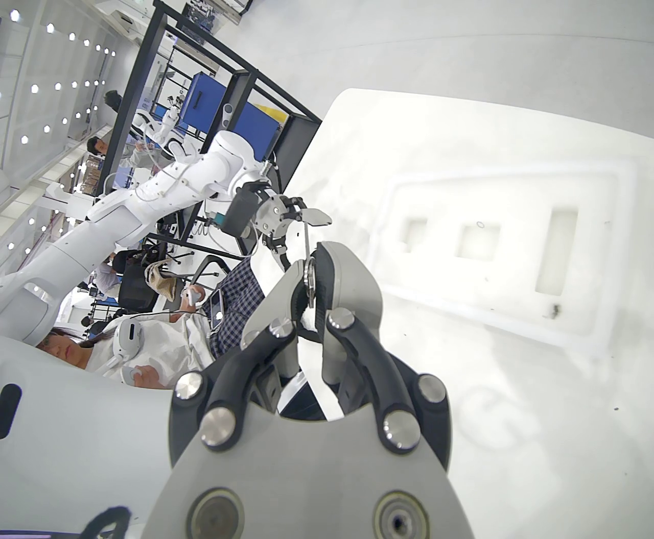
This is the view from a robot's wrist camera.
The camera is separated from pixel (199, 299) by 105.5 cm.
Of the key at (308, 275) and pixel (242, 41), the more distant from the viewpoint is pixel (242, 41).
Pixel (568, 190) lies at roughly 24.4 cm from the camera.
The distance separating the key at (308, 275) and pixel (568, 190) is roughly 32.3 cm.
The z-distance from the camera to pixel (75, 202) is 456.9 cm.
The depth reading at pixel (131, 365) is 79.1 cm.
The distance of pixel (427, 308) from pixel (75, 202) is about 654.9 cm.
